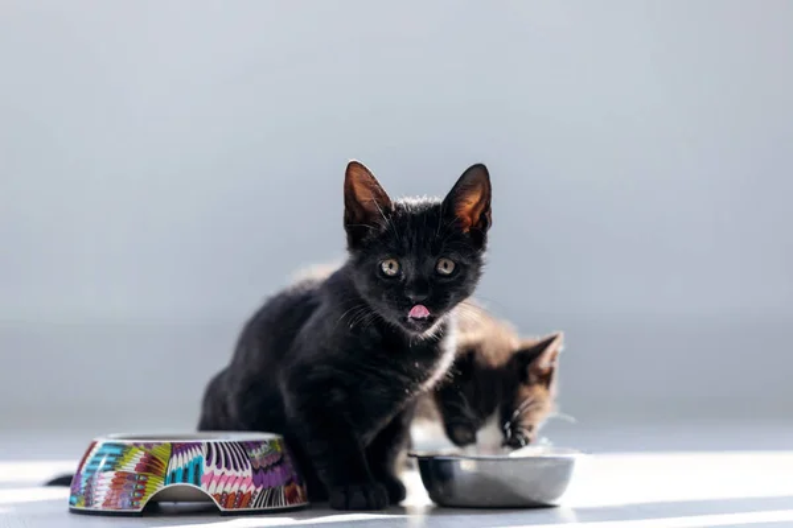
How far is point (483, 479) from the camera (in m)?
2.387
